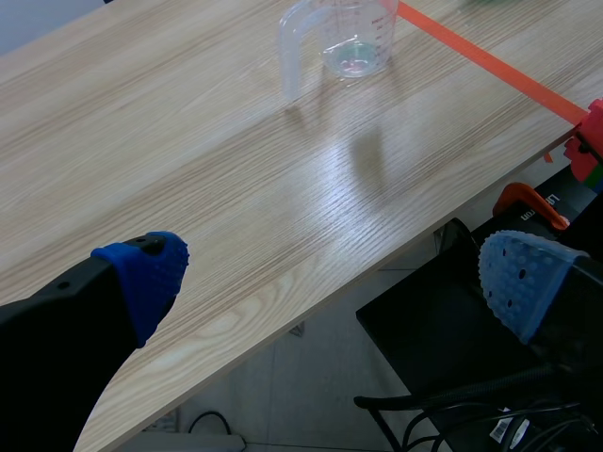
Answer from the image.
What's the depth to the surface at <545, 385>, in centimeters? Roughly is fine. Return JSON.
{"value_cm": 40}
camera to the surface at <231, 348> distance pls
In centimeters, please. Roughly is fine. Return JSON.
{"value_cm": 28}
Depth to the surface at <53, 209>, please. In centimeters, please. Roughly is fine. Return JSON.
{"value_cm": 38}
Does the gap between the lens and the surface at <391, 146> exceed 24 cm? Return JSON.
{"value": true}
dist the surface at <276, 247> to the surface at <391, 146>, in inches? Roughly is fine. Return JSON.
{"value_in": 6}
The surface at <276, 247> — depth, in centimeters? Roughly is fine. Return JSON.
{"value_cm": 31}
